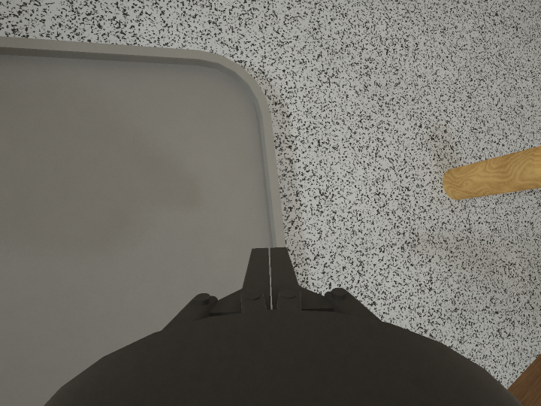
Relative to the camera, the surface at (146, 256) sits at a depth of 0.209 m.
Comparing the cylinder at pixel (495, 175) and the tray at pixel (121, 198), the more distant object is the cylinder.
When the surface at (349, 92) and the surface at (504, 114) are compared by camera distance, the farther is the surface at (504, 114).
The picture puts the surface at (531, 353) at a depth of 0.304 m.
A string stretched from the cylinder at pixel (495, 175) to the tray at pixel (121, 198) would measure 0.269 m.
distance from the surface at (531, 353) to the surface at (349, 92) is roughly 0.294 m
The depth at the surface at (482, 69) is 0.327 m.
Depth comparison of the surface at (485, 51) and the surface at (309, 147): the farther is the surface at (485, 51).
